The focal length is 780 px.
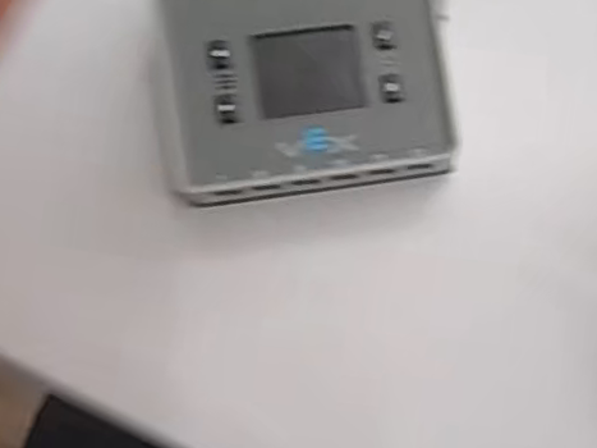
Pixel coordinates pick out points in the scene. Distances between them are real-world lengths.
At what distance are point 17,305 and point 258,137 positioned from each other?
109 mm

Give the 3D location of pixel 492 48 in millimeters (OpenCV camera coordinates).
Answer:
(80, -72, 314)

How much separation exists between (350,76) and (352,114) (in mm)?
14

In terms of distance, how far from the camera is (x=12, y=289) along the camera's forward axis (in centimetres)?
31.1

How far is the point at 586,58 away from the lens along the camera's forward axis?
1.020 feet

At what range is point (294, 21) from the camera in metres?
0.289

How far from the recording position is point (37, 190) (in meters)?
0.312

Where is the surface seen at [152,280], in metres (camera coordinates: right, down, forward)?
(-0.053, 0.022, 0.313)

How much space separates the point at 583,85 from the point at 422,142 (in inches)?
3.23

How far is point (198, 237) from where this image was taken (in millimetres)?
313

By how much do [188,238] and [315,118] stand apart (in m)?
0.069

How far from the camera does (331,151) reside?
0.931ft

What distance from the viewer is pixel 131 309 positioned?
313mm

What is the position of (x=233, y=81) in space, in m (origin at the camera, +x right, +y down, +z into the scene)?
(-0.021, -0.050, 0.290)

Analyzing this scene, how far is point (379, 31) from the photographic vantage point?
28.6 centimetres

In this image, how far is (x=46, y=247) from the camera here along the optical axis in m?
0.313

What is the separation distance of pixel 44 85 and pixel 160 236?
0.218 ft

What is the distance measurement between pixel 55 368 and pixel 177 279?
5.4 centimetres
